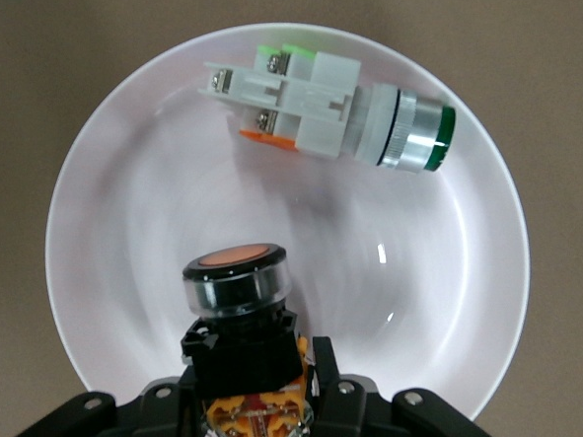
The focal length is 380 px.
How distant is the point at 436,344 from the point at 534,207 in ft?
0.222

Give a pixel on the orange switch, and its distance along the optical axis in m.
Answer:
(237, 275), 0.113 m

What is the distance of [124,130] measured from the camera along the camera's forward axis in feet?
0.499

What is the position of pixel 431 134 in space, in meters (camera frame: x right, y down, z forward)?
(0.045, -0.027, 0.121)

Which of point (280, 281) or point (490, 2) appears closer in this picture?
point (280, 281)

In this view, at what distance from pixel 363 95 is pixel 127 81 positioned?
8.6 cm

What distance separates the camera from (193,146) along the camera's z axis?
0.518 feet

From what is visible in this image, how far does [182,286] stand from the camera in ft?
0.549

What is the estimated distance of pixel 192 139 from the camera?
157 mm

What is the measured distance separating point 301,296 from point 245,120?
0.078 m

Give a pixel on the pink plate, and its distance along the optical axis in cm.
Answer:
(122, 236), 16.6 cm

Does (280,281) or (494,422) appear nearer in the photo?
(280,281)

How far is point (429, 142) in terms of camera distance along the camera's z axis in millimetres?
122

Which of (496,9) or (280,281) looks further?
(496,9)

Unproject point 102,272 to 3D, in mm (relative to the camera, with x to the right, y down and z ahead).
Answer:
(-83, 24, 166)

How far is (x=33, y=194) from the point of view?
170 mm

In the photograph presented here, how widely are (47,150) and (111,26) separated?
61mm

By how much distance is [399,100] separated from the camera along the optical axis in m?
0.122

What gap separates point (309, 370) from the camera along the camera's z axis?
5.08 inches
